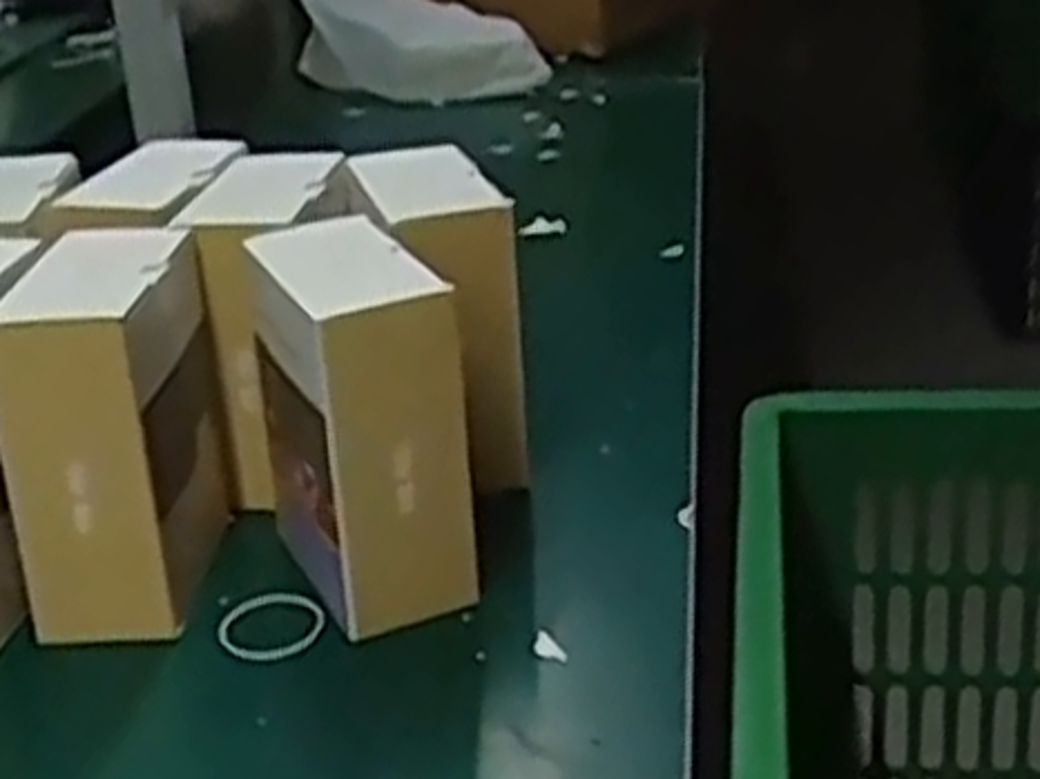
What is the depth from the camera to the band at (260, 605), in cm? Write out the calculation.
Edge pixels: (218, 643), (324, 612)
Physical size across the line of sight ≈ 5.2 cm
Size in the image = sqrt((324 - 218)^2 + (643 - 612)^2) = 110 px
Focal length ≈ 1540 px
Depth = focal length * physical size / size in the image = 1540 * 5.2 / 110 = 72.8 cm
